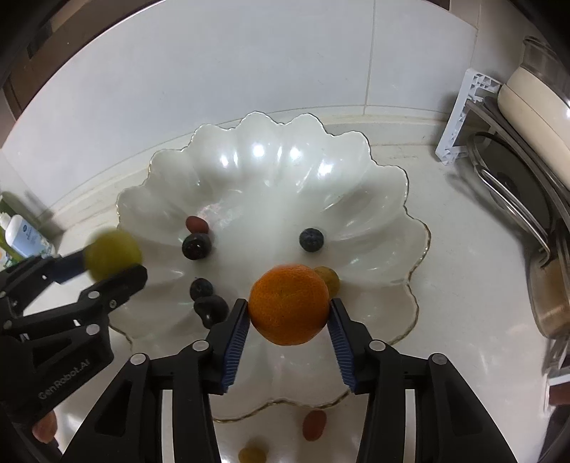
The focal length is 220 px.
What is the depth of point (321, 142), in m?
0.216
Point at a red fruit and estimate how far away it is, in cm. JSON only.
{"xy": [314, 424], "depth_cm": 12.9}
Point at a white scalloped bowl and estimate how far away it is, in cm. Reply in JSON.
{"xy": [278, 171], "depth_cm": 24.5}
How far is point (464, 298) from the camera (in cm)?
17.5
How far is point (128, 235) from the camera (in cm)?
12.9
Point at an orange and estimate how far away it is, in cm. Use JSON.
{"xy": [289, 305], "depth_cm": 10.0}
